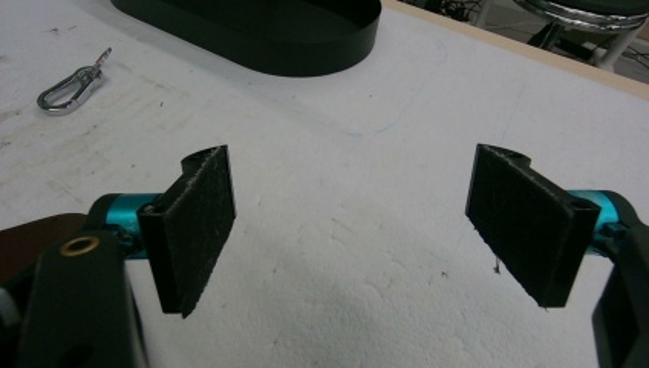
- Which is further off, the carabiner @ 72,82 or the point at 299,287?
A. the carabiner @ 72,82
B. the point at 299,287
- A
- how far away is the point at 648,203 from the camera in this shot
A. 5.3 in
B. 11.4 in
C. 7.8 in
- C
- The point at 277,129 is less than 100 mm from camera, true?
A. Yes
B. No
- B
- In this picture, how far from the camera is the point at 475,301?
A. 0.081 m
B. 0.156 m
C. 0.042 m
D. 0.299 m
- B
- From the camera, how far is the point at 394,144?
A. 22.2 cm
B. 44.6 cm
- A
